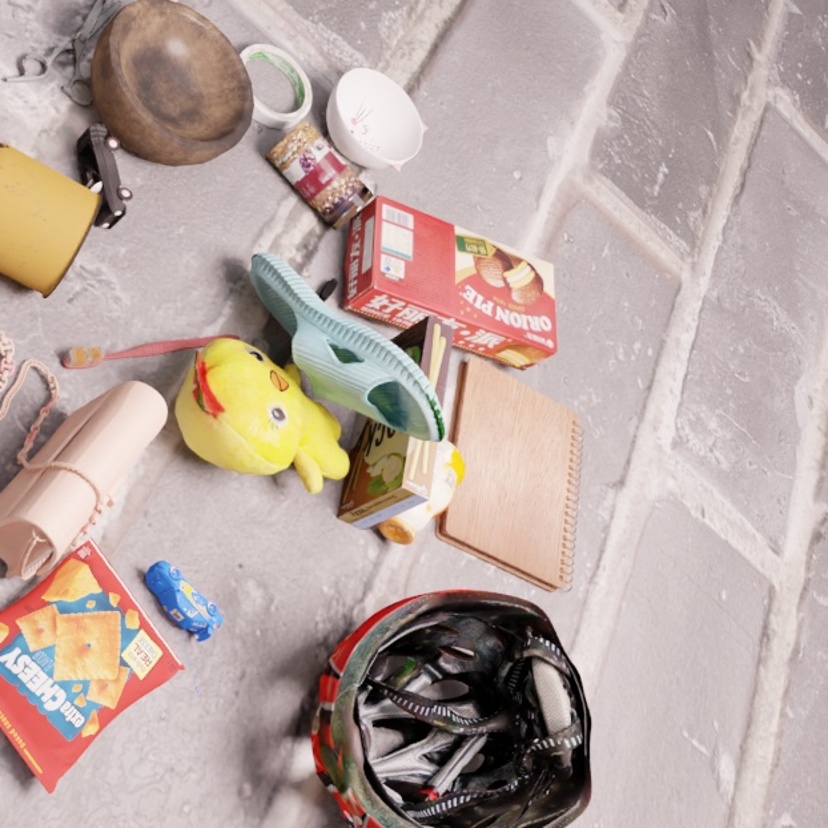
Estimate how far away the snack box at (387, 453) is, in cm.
115.6
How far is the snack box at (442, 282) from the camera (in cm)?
128.3
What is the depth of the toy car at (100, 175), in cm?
110.4
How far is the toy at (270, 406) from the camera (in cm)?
108.1
